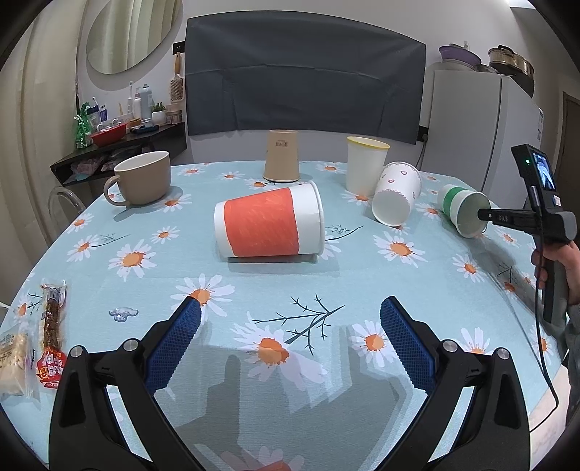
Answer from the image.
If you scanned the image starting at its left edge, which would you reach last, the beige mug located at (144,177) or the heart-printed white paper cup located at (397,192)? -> The heart-printed white paper cup
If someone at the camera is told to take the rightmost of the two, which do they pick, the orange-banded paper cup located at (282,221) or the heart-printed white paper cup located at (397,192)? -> The heart-printed white paper cup
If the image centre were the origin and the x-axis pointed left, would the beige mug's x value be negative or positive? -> Positive
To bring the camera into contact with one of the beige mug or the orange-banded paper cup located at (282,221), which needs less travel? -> The orange-banded paper cup
